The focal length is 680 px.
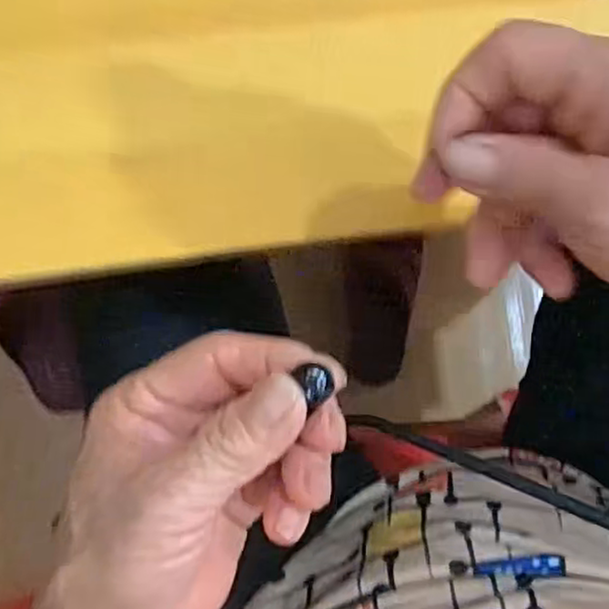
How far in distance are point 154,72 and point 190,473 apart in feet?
0.65

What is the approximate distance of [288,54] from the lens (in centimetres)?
32.0

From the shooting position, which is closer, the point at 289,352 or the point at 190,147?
the point at 289,352

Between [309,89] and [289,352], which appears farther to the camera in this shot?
[309,89]

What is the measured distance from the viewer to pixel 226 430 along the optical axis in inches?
8.29

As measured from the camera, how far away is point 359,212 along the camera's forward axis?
0.970 ft

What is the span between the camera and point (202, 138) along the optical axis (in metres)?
0.32

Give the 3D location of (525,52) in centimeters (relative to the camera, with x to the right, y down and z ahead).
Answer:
(6.8, -7.6, 20.1)

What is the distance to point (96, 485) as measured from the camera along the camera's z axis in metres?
0.22

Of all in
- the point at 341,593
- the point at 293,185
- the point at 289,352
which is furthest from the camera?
the point at 293,185

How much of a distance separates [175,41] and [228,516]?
8.33 inches

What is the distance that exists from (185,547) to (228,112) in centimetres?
19.7

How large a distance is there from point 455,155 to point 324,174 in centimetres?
10.7

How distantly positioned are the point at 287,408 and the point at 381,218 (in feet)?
0.40

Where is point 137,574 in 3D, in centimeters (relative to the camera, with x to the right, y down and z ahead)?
(-4.9, 8.1, 20.8)

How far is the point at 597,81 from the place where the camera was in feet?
0.63

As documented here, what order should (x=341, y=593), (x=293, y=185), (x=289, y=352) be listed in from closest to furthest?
(x=289, y=352), (x=341, y=593), (x=293, y=185)

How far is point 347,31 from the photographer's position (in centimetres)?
32.1

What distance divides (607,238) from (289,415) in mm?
111

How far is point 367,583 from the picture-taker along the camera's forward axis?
281 millimetres

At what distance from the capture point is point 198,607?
237mm

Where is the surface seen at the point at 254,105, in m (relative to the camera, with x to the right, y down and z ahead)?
(-0.021, -0.091, 0.322)
